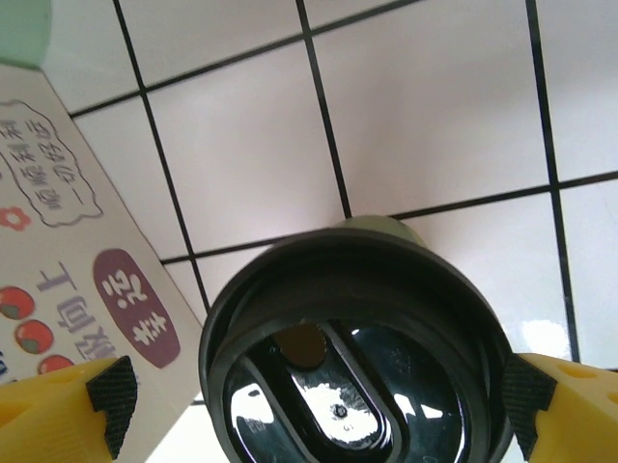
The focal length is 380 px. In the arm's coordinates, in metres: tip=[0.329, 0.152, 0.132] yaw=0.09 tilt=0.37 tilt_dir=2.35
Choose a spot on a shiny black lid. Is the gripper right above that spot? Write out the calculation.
Shiny black lid: pixel (352, 367)
Where the gripper would land: (320, 369)
Error right in the image: about 0.008 m
Error up in the image: about 0.002 m
Image right, in the arm's axes = (cos(yaw), sin(yaw)) = (cos(0.09), sin(0.09)) = (0.996, 0.090)
Image up, in the arm's axes = (-sin(yaw), cos(yaw)) = (-0.090, 0.996)
Move = error right * image right + error up * image up = 0.008 * (0.996, 0.090) + 0.002 * (-0.090, 0.996) = (0.008, 0.003) m
New position = tip + move = (0.329, 0.152) + (0.008, 0.003) = (0.337, 0.155) m
Length of the move = sqrt(0.008^2 + 0.003^2) = 0.009 m
Lined up (within 0.02 m)? 0.009 < 0.02, so yes
